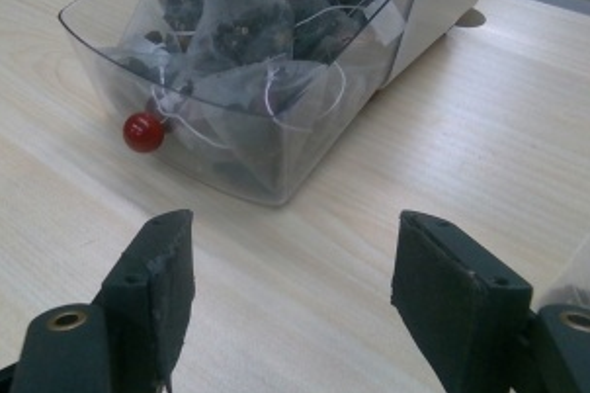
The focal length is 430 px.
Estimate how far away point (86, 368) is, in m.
0.06
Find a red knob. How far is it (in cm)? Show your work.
Position in the image: (141, 126)
Edges: (124, 131), (163, 131)
Size in the image = 163 - 124 = 39 px
True size ≈ 1.6 cm
Depth = focal length · true size / size in the image = 430 · 1.6 / 39 = 17.6 cm
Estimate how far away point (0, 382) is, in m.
0.06
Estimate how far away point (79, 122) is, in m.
0.23
